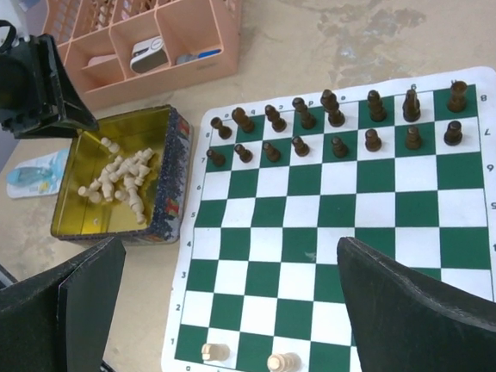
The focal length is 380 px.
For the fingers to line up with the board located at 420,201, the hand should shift 17.7 cm to the right.
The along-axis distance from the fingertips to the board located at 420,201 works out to 14.0 cm.
